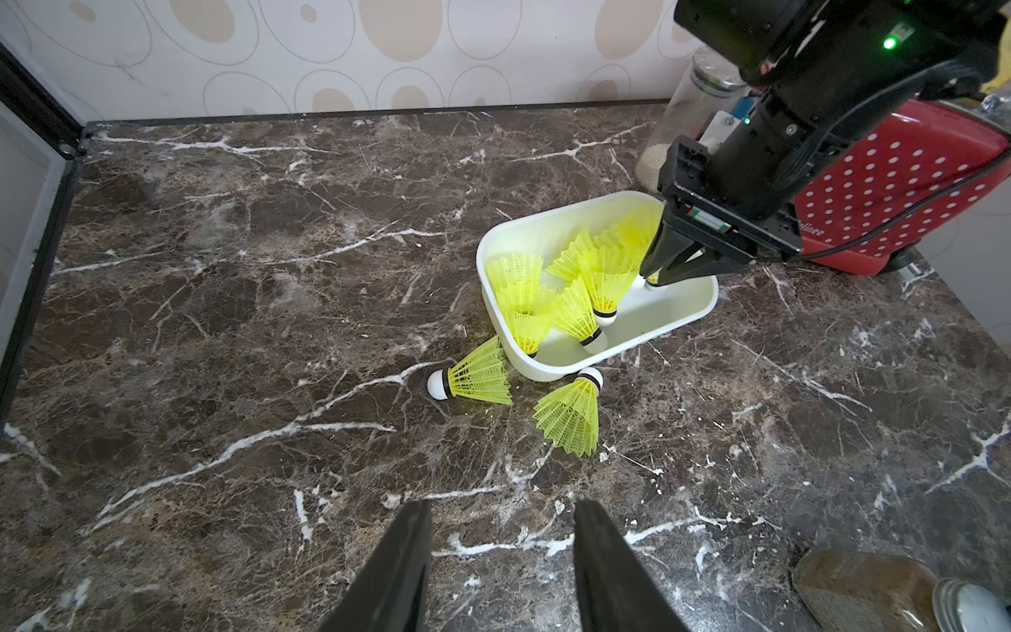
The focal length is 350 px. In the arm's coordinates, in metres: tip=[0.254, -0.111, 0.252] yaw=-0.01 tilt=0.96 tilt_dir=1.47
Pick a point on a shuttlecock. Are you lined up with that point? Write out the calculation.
Shuttlecock: at (479, 380)
Spot straight below the gripper: (465, 517)
Gap right in the picture ≈ 0.006 m
Gap up in the picture ≈ 0.102 m
Picture right, in the arm's axes = (cos(yaw), sin(yaw)) = (cos(-0.01), sin(-0.01)) = (1.000, -0.010)
Picture up, in the arm's axes = (-sin(yaw), cos(yaw)) = (0.010, 1.000)
Move = gap right × picture right + gap up × picture up = 0.006 × (1.000, -0.010) + 0.102 × (0.010, 1.000) = (0.007, 0.102) m
New position = tip + move = (0.254, -0.111) + (0.007, 0.102) = (0.261, -0.009) m
Length of the move = √(0.007² + 0.102²) = 0.102 m
Lined up (within 0.02 m)? 0.102 ≥ 0.02, so no
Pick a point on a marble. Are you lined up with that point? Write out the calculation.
Marble: at (229, 428)
Spot straight below the gripper: (465, 517)
Gap right in the picture ≈ -0.213 m
Gap up in the picture ≈ 0.066 m
Picture right, in the arm's axes = (cos(yaw), sin(yaw)) = (cos(-0.01), sin(-0.01)) = (1.000, -0.010)
Picture up, in the arm's axes = (-sin(yaw), cos(yaw)) = (0.010, 1.000)
Move = gap right × picture right + gap up × picture up = -0.213 × (1.000, -0.010) + 0.066 × (0.010, 1.000) = (-0.212, 0.068) m
New position = tip + move = (0.254, -0.111) + (-0.212, 0.068) = (0.042, -0.043) m
Length of the move = √((-0.212)² + 0.068²) = 0.223 m
Lined up (within 0.02 m)? 0.223 ≥ 0.02, so no
